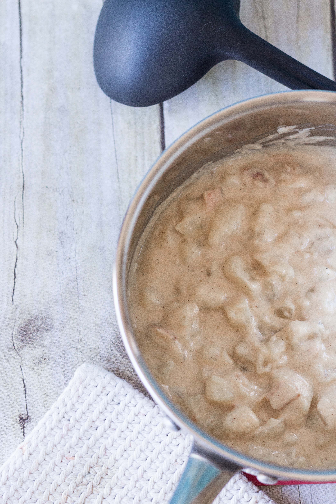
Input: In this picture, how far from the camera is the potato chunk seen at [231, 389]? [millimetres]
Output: ~349 millimeters.
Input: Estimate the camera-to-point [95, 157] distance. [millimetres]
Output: ~417 millimeters.
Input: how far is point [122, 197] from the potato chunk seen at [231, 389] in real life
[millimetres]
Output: ~133 millimeters.
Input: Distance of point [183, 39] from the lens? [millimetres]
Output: ~382 millimeters.
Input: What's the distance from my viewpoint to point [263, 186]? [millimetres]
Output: ~377 millimeters.
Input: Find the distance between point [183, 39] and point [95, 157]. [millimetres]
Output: ~86 millimeters.
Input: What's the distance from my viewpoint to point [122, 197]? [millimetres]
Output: ~414 millimeters.
